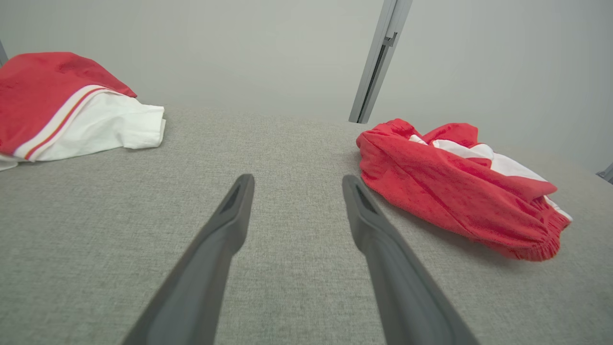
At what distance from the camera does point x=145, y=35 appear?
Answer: roughly 56.6 cm
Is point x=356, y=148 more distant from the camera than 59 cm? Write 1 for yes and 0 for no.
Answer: 0
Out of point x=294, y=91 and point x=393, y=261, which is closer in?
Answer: point x=393, y=261
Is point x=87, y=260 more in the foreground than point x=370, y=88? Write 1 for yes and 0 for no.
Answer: 1
